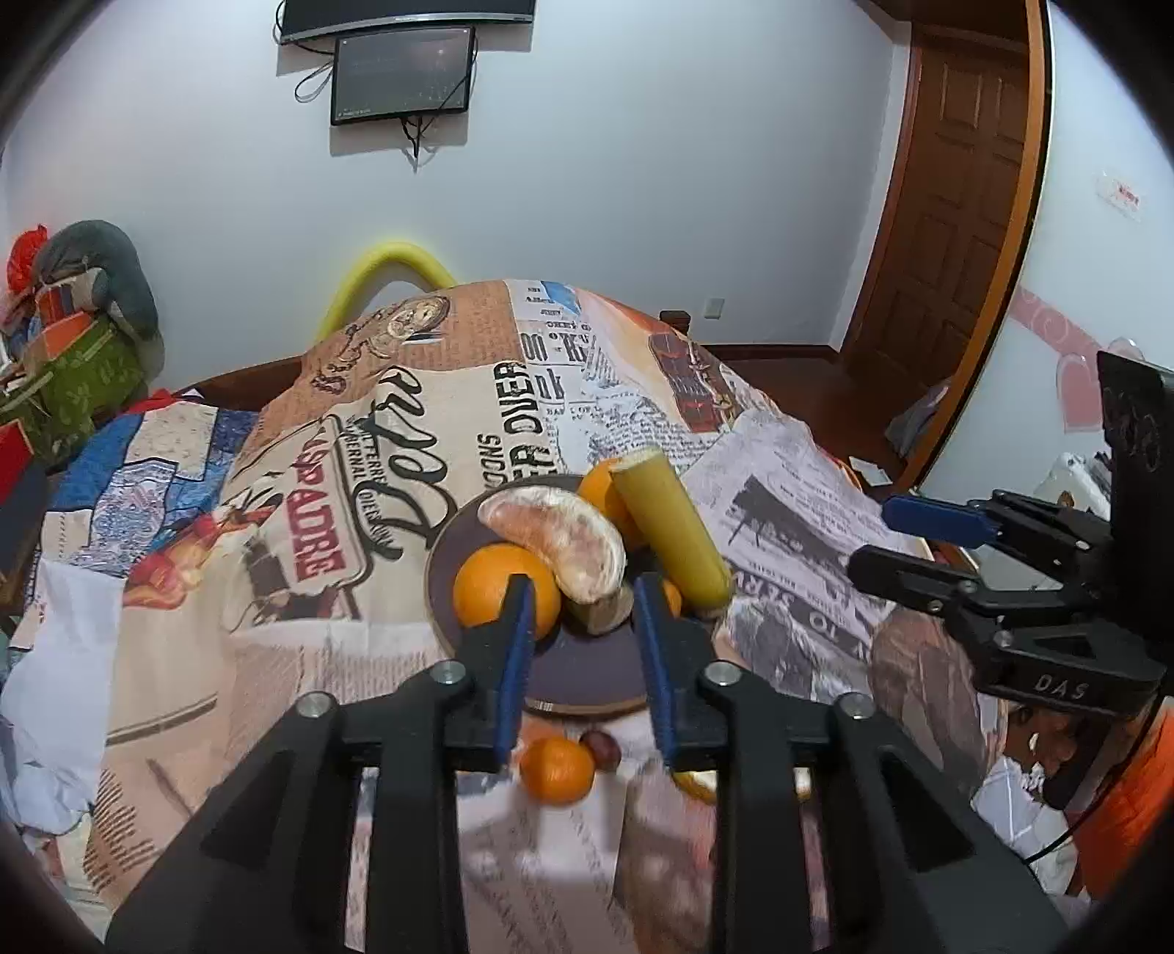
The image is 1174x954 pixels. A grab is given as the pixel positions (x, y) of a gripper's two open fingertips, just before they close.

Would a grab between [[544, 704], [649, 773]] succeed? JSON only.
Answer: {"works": false, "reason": "slips"}

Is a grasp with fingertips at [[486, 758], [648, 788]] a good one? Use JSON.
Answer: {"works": true}

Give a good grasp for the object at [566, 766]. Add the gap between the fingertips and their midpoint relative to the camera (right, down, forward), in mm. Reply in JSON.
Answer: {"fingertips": [[552, 730], [581, 813]], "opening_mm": 50, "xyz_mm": [-12, 153, 195]}

